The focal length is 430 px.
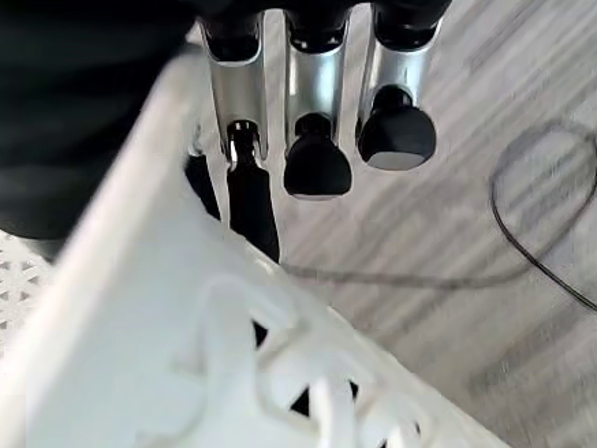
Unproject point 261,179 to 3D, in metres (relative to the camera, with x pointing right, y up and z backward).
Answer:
(-0.010, 0.012, -0.115)

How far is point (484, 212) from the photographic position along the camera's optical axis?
705mm

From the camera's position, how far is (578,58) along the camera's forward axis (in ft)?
2.25

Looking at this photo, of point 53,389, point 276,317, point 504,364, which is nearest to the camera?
point 53,389

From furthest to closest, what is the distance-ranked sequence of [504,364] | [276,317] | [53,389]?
[504,364], [276,317], [53,389]

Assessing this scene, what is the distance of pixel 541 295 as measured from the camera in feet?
2.08

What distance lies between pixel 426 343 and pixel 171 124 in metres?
0.71

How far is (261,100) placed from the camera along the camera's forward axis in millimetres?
114

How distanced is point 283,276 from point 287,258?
2.656 feet

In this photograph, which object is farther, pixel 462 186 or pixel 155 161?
pixel 462 186

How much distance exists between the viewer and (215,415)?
59 millimetres

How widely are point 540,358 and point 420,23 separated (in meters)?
0.65

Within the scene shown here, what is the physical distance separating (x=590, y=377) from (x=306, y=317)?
25.72 inches

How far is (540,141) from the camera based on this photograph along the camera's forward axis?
2.254 feet

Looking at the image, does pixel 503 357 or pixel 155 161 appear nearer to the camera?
pixel 155 161

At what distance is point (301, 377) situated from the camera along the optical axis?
7.2 centimetres

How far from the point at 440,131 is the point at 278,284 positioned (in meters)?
0.76

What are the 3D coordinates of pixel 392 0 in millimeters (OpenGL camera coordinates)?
(16, 39, -80)

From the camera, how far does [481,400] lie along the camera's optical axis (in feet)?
2.10

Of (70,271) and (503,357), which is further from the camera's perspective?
(503,357)

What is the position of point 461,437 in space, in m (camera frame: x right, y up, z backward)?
(0.039, -0.051, -0.105)

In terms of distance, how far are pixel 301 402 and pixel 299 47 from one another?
8.0 cm

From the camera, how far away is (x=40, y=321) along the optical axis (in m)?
0.05
